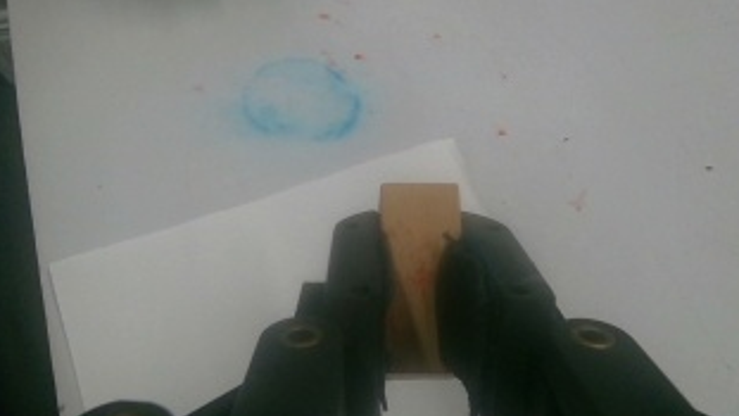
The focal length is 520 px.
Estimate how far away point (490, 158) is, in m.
0.213
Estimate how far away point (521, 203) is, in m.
0.205
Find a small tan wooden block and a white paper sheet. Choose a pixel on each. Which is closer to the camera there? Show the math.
Small tan wooden block: at (419, 205), depth ~ 10.8 cm
White paper sheet: at (169, 298), depth ~ 16.9 cm
Compare the depths: 10.8 < 16.9
Closer to the camera: small tan wooden block
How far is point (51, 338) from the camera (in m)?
0.159
